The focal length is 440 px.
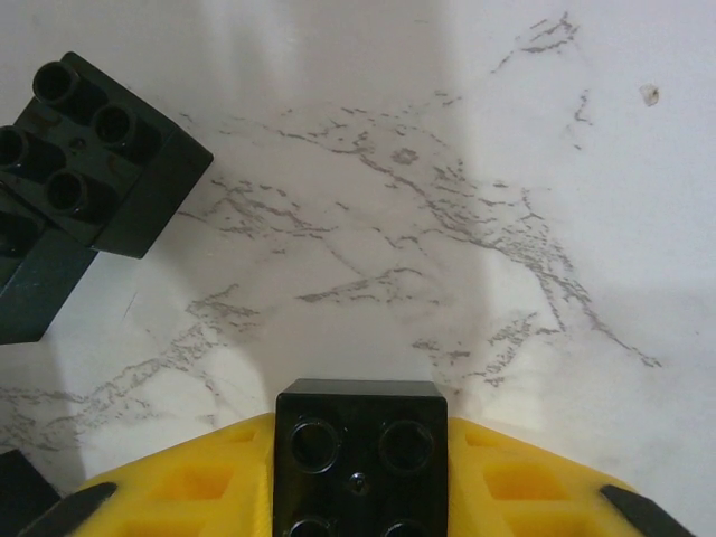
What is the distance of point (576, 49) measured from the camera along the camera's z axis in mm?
102

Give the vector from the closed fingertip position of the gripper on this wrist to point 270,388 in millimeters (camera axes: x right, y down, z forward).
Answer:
(-21, -9, 9)

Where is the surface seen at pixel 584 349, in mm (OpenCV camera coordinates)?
(50, 17, 96)

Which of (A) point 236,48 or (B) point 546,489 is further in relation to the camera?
(A) point 236,48

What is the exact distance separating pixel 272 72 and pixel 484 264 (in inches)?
2.75

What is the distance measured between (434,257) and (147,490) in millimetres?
70

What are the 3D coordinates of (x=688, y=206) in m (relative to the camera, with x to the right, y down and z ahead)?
(0.073, -0.015, 0.096)

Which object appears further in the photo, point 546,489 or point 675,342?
point 675,342

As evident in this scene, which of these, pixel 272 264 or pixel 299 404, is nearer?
pixel 299 404

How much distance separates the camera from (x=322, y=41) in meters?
0.108

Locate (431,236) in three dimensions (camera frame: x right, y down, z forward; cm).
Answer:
(1.7, -0.8, 10.1)

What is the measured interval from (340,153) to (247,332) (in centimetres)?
4.8

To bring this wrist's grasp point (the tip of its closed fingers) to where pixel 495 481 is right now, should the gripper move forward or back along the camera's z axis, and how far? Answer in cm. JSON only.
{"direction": "back", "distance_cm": 2.2}

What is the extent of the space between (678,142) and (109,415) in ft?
0.480

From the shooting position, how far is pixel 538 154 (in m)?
0.101

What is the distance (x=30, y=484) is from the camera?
0.330 ft

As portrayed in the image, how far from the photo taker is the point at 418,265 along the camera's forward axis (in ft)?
0.332

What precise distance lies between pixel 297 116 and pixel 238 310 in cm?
4.9

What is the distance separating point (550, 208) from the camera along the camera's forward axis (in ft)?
0.326

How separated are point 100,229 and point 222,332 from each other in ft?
0.112

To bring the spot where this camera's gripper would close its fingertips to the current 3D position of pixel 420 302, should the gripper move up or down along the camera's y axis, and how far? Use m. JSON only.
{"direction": "up", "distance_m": 0.029}

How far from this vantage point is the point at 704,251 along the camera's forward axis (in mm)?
95

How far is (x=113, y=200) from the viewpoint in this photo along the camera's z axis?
0.089 m

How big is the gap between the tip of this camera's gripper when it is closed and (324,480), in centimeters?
1.6

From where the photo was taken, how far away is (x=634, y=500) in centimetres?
6.0
